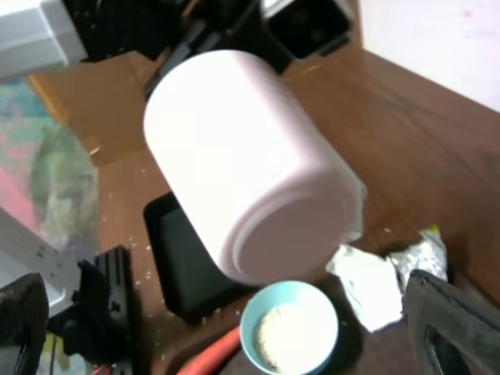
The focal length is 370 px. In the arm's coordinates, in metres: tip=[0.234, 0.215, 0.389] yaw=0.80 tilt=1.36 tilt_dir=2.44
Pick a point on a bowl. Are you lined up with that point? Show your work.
Bowl: pixel (296, 293)
Where the gripper would land if it went straight down: below the picture
Error right in the picture ≈ -0.027 m
Error up in the picture ≈ 0.233 m
Picture right, in the arm's axes = (cos(yaw), sin(yaw)) = (cos(0.80), sin(0.80)) = (0.697, 0.717)
Picture up, in the arm's axes = (-sin(yaw), cos(yaw)) = (-0.717, 0.697)
Move = error right × picture right + error up × picture up = -0.027 × (0.697, 0.717) + 0.233 × (-0.717, 0.697) = (-0.186, 0.143) m
Goal = tip + move = (0.234, 0.215) + (-0.186, 0.143) = (0.048, 0.358) m
Length of the move = √((-0.186)² + 0.143²) = 0.235 m
Lined up (within 0.02 m)? 0.235 ≥ 0.02, so no
